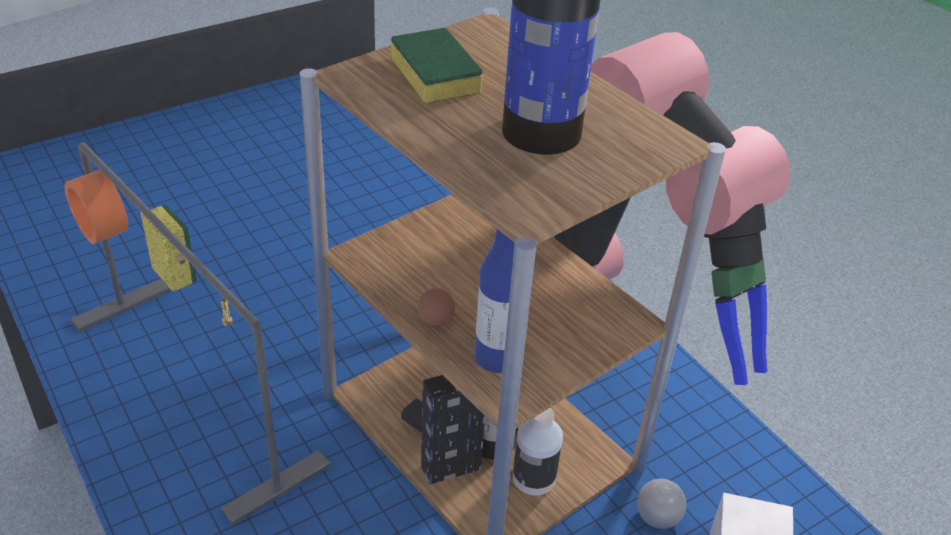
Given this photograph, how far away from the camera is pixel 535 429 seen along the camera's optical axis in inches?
53.44

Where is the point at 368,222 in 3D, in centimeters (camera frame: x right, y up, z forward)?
(-19.7, 8.3, 187.8)

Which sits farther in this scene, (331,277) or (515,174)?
(331,277)

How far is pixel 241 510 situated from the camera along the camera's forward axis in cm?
137.5

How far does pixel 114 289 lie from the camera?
64.75 inches

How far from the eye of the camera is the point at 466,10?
421.2cm

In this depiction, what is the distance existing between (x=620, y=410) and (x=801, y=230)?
6.072 feet

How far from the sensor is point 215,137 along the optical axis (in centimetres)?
206.1

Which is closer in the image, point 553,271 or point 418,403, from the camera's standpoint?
point 553,271

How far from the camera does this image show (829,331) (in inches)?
112.29

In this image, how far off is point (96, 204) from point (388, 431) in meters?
0.523

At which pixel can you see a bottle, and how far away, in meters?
[537,454], 1.363 meters

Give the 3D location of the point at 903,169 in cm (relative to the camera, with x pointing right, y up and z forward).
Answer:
(146.7, 33.8, 348.2)

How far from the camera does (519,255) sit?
3.182 feet

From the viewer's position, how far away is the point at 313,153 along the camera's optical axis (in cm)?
125.1

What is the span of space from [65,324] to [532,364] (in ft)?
2.756

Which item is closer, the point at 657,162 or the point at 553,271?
the point at 657,162

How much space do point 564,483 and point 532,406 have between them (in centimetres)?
30.2

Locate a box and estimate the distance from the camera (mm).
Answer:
(449, 432), 1366 mm
